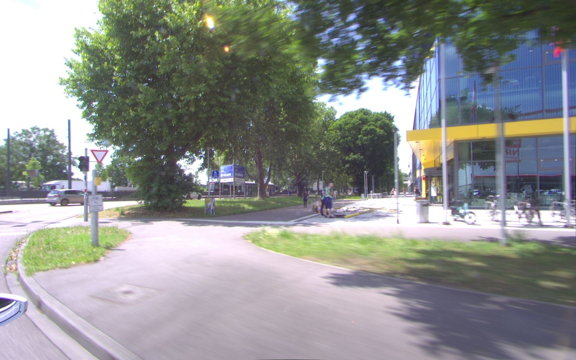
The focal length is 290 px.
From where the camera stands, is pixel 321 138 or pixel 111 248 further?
pixel 321 138

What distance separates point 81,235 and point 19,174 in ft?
252

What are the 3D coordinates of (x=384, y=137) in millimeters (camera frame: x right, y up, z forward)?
(17768, 8531, 54396)

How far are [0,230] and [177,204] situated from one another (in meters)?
8.87

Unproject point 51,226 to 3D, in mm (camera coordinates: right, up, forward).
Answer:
(-9615, -1624, 11965)

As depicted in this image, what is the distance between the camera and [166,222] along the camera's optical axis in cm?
1411

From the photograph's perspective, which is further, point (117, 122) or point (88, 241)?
point (117, 122)

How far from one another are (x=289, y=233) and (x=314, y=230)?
2.92 meters

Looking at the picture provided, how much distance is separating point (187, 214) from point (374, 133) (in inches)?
1682

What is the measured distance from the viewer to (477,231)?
10.8 m

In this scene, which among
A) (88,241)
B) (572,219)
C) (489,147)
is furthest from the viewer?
(489,147)

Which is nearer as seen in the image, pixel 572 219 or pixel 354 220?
pixel 572 219

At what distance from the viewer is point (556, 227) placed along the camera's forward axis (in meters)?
11.4

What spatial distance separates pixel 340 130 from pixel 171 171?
47.5 meters

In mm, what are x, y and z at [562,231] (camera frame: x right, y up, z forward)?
(9867, -1580, 10590)

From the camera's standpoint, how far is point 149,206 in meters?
18.9

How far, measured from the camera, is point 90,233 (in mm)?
9935

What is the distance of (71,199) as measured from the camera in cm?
2681

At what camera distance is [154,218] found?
16.5 metres

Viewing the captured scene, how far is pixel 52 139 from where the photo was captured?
67.6m

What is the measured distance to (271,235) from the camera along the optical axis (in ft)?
26.5

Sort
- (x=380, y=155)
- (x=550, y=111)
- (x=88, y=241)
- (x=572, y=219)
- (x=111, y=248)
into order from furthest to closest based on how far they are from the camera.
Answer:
(x=380, y=155), (x=550, y=111), (x=572, y=219), (x=88, y=241), (x=111, y=248)

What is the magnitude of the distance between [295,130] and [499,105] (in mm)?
22139
